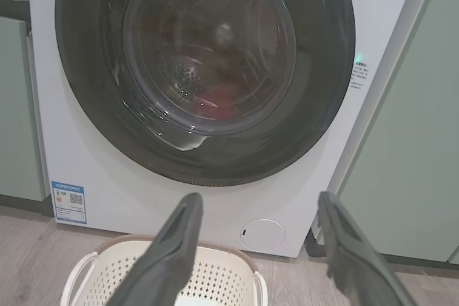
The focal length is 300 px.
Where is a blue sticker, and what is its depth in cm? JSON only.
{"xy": [67, 193], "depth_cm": 65.4}
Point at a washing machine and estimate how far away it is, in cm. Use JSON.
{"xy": [207, 54], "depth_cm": 55.0}
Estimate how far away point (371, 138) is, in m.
0.628
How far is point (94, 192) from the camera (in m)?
0.655
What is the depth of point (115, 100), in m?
0.537
